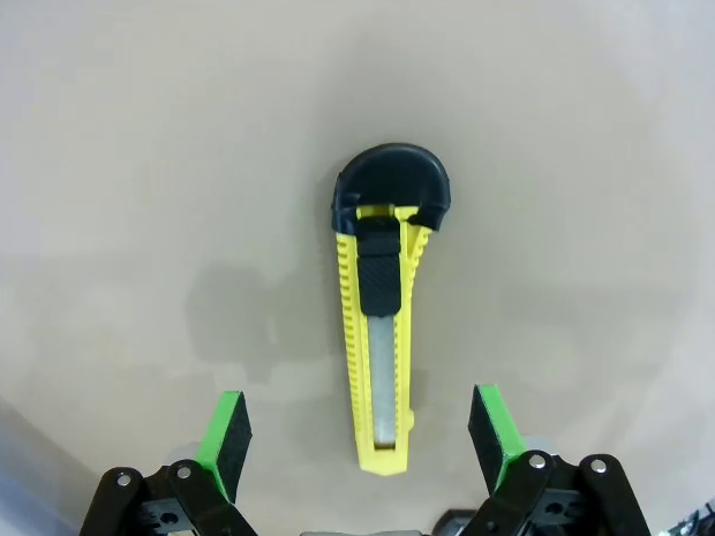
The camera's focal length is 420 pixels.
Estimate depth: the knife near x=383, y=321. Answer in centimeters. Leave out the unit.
14.5

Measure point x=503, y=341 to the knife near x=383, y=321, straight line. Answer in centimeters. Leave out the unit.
5.4

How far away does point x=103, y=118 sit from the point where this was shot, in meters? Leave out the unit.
0.124

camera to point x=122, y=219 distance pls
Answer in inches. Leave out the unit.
5.5

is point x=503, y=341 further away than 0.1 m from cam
Yes.

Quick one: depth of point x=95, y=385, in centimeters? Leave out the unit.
17.1

